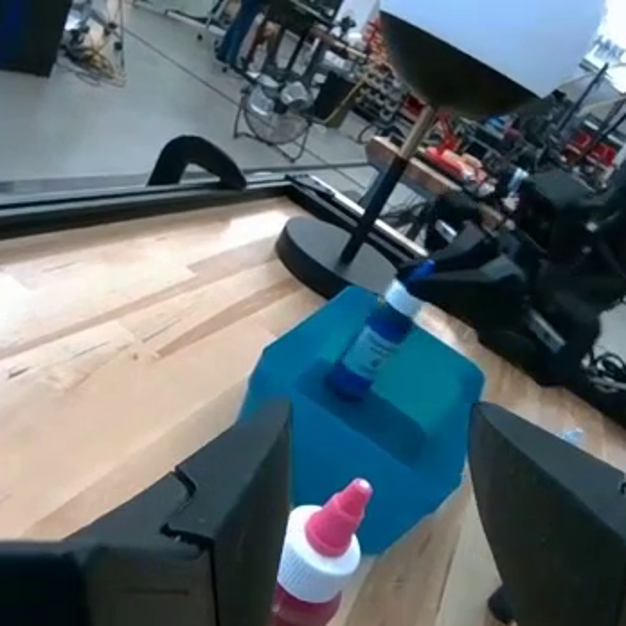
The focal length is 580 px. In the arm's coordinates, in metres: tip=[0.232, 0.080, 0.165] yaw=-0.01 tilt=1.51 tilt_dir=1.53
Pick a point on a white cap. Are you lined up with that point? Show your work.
White cap: at (317, 574)
Where the gripper would land if lowered straight down: below the image
Gap right in the image ≈ 0.022 m
Gap up in the image ≈ 0.039 m
Image right, in the arm's axes = (cos(yaw), sin(yaw)) = (cos(-0.01), sin(-0.01)) = (1.000, -0.010)
Image up, in the arm's axes = (-sin(yaw), cos(yaw)) = (0.010, 1.000)
Move = gap right * image right + gap up * image up = 0.022 * (1.000, -0.010) + 0.039 * (0.010, 1.000) = (0.022, 0.039) m
Goal = tip + move = (0.232, 0.080) + (0.022, 0.039) = (0.254, 0.119) m
Distance to move = sqrt(0.022^2 + 0.039^2) = 0.045 m
Lined up (within 0.02 m)? 0.045 >= 0.02, so no
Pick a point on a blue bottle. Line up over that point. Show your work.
Blue bottle: at (389, 326)
Where the gripper would land if lowered straight down: below the image
Gap right in the image ≈ 0.065 m
Gap up in the image ≈ 0.269 m
Image right, in the arm's axes = (cos(yaw), sin(yaw)) = (cos(-0.01), sin(-0.01)) = (1.000, -0.010)
Image up, in the arm's axes = (-sin(yaw), cos(yaw)) = (0.010, 1.000)
Move = gap right * image right + gap up * image up = 0.065 * (1.000, -0.010) + 0.269 * (0.010, 1.000) = (0.068, 0.268) m
Goal = tip + move = (0.232, 0.080) + (0.068, 0.268) = (0.300, 0.348) m
Distance to move = sqrt(0.068^2 + 0.268^2) = 0.276 m
Lined up before the move (within 0.02 m)? 0.276 >= 0.02, so no
